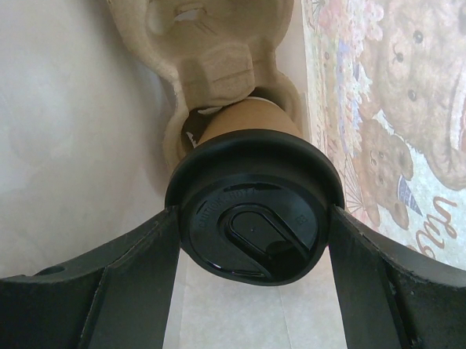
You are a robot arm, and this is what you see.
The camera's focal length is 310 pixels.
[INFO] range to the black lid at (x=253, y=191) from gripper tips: 2.2cm
